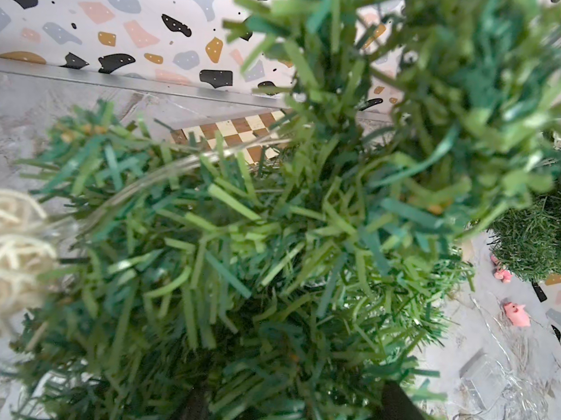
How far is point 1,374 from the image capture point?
0.282 meters

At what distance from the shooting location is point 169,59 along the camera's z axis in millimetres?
498

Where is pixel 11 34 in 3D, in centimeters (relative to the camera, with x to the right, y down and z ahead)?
(-34.1, -20.9, 42.1)

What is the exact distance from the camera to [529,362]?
53.6 cm

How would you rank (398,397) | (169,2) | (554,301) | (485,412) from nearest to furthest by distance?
(398,397)
(169,2)
(485,412)
(554,301)

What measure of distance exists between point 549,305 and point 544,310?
0.017 meters

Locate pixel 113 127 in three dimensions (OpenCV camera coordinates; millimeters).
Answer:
(-48, -22, 93)

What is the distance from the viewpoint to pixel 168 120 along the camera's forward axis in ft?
1.552

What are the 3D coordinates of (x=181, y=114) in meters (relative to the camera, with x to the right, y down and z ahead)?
(-0.150, -0.136, 0.486)

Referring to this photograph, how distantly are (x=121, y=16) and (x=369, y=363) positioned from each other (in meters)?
0.502

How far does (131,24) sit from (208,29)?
10.1 cm

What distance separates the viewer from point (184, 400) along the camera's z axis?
0.081 m

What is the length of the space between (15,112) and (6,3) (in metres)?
0.117

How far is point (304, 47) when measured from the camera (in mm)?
68

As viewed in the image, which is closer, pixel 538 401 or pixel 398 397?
pixel 398 397

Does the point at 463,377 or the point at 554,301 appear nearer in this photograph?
the point at 463,377

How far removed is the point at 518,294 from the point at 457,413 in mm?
312

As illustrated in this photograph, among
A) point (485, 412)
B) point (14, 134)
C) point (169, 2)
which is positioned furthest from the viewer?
point (485, 412)

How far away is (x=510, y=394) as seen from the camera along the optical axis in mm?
490

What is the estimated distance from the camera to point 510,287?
608 millimetres

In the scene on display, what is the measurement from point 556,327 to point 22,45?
42.92 inches

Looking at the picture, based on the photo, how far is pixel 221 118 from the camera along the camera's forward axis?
513 millimetres
